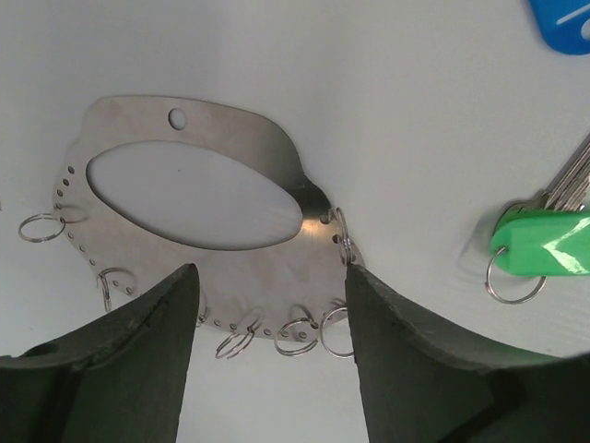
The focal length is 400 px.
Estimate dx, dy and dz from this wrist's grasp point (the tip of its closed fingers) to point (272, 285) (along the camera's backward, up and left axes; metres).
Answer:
(-0.040, -0.012, 0.002)

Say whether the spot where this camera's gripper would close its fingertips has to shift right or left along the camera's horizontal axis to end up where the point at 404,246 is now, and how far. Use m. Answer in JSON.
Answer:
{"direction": "right", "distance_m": 0.052}

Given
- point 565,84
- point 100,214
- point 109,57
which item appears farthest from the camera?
point 100,214

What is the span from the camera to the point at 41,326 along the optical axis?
0.280 meters

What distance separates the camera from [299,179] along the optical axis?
0.523ft

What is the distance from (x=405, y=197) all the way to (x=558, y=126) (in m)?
0.051

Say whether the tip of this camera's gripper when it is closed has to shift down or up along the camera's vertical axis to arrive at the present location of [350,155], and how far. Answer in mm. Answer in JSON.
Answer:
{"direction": "up", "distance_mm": 43}

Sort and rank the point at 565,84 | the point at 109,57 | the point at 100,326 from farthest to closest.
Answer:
1. the point at 109,57
2. the point at 565,84
3. the point at 100,326

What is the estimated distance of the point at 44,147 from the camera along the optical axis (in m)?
0.197

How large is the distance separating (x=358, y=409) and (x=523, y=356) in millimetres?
161

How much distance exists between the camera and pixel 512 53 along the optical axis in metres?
0.119

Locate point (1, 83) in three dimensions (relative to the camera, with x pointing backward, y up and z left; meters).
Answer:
(-0.188, 0.068, 0.146)

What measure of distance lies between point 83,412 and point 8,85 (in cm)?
19.3

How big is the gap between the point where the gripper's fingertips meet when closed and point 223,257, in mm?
49

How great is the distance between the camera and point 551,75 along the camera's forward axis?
0.118m

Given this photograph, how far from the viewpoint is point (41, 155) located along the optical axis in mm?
201

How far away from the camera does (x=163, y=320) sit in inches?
3.96

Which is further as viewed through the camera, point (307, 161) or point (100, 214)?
point (100, 214)

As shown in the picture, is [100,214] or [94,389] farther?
[100,214]

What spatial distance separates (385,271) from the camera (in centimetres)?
16.6

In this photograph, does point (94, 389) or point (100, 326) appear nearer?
point (94, 389)

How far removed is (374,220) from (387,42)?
0.064m

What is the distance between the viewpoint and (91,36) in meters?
0.160

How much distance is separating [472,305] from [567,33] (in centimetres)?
9.8

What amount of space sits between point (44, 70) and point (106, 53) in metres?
0.039

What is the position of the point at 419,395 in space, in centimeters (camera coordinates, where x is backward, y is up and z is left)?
(-7.5, -3.2, -2.3)

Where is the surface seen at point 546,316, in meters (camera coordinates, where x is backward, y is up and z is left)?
(-0.152, -0.035, -0.094)
